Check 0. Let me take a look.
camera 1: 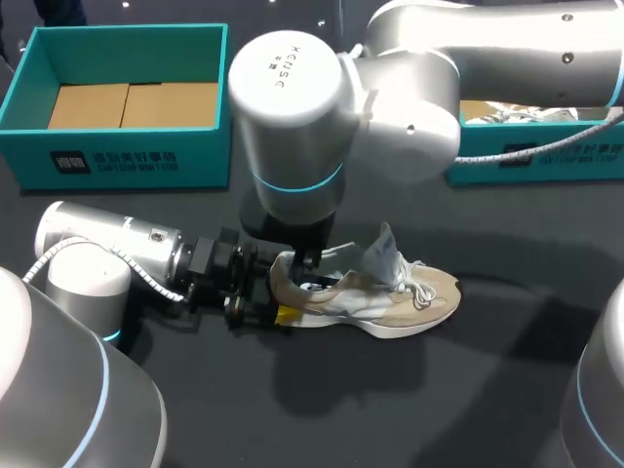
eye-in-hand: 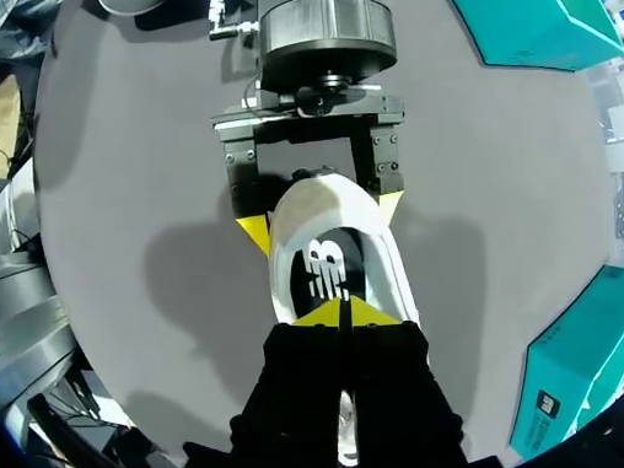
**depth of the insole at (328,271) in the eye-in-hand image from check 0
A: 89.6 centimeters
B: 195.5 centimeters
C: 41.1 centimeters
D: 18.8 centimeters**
D

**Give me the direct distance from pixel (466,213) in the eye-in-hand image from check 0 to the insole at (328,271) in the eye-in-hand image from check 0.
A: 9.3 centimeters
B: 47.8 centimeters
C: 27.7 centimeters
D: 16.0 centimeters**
D

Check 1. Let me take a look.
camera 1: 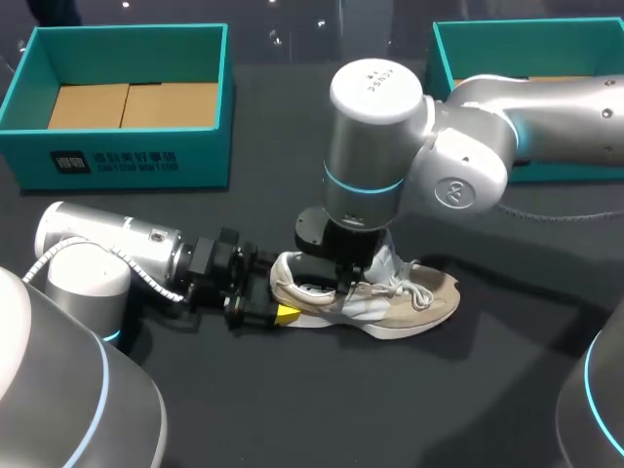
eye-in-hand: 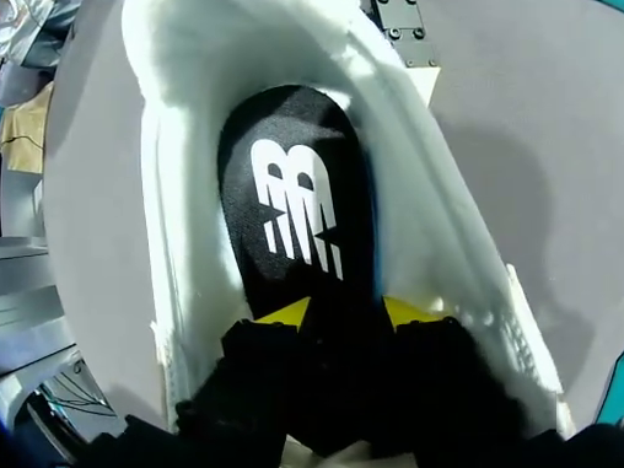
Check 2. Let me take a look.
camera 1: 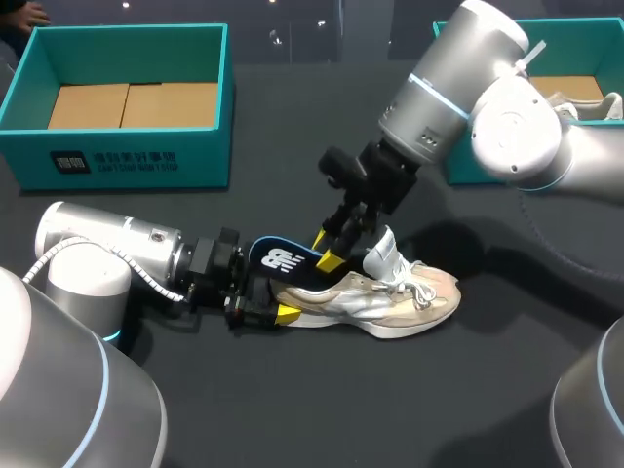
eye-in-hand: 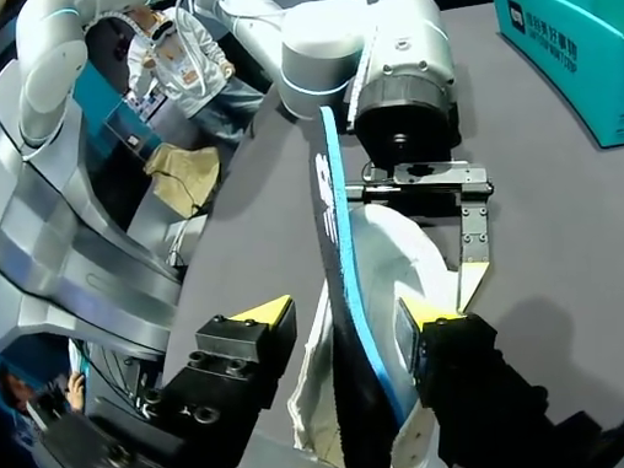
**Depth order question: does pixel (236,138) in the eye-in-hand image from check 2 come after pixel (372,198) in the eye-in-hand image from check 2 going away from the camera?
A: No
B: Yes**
B

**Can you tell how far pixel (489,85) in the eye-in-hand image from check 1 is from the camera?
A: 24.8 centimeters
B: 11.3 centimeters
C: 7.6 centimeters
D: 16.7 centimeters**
B

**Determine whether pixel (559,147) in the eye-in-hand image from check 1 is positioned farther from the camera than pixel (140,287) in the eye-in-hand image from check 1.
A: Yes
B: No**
B

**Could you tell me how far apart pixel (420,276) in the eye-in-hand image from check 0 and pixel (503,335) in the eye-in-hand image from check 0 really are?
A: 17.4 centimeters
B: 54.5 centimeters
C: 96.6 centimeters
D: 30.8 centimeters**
A

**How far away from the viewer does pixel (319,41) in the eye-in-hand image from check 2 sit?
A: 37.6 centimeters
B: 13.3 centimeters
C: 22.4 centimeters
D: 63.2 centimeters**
C

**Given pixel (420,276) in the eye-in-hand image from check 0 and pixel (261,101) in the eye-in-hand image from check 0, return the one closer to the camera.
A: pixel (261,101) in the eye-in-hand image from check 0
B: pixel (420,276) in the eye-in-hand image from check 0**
A

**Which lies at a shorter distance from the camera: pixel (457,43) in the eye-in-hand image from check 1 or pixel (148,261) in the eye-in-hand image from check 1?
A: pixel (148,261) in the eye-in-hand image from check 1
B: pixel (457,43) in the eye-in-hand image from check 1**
B

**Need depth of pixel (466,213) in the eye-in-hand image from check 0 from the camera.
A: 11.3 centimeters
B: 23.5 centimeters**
B

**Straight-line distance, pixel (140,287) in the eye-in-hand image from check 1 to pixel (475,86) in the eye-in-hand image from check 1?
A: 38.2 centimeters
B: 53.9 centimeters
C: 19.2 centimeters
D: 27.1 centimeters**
D

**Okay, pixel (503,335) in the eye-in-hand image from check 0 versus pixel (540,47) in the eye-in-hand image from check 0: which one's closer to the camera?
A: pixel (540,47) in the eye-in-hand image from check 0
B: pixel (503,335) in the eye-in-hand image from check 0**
A

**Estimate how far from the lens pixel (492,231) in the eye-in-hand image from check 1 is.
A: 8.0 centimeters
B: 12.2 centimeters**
B

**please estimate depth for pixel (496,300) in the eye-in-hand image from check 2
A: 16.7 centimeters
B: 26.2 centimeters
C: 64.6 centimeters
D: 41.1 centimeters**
A

